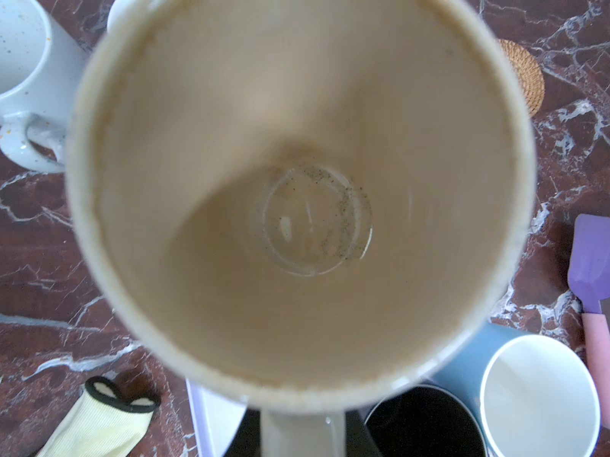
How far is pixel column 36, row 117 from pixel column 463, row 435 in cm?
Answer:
37.3 centimetres
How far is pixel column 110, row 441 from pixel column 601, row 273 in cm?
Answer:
51.1 centimetres
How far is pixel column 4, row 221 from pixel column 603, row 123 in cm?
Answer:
69.8 centimetres
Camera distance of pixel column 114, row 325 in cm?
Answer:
25.6 centimetres
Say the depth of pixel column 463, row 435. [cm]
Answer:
17.1 centimetres
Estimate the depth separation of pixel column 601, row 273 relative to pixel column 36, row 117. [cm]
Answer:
8.8 centimetres
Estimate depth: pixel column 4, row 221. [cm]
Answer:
26.1 centimetres
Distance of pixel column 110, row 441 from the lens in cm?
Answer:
22.2 centimetres
